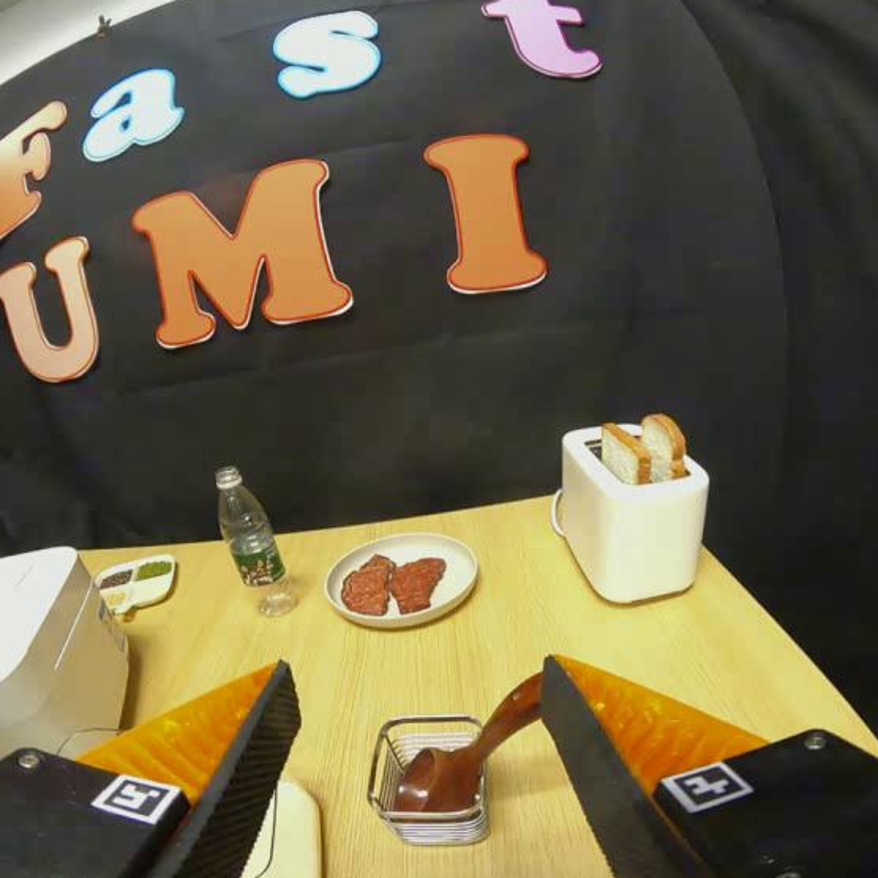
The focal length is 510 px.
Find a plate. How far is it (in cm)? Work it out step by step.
Position in the image: (408, 547)
Opposite edges: (327, 599), (477, 562)
Size in the image = √((477 - 327)² + (599 - 562)²) = 154 px
True size ≈ 20.1 cm
Depth = focal length × true size / size in the image = 510 × 20.1 / 154 = 66.6 cm
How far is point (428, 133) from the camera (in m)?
0.668
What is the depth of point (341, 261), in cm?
75.4
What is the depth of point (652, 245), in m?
0.714
